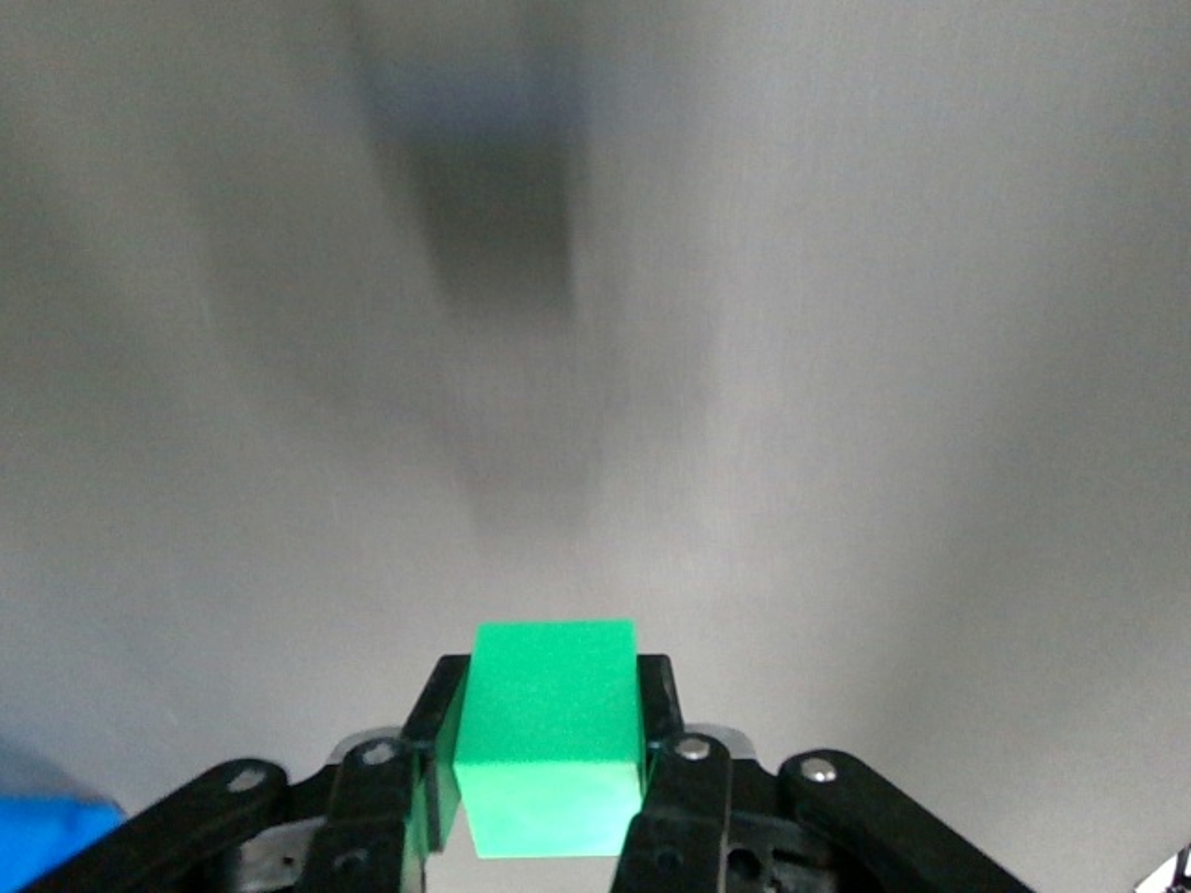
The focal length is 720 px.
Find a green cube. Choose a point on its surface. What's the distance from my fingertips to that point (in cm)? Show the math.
Where the fingertips would meet: at (556, 727), depth ≈ 16.4 cm
Green cube: at (553, 735), depth ≈ 13.5 cm
Ahead = object depth - fingertip depth = 13.5 - 16.4 = -2.9 cm
Right of the fingertips ≈ 0.1 cm
Down from the fingertips ≈ -1.0 cm
Total distance = √(ahead² + right² + down²) = √((-2.9)² + 0.1² + (-1.0)²) = 3.1 cm
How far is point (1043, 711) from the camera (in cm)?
31.9
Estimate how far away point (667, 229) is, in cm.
18.9
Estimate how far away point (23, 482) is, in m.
0.257
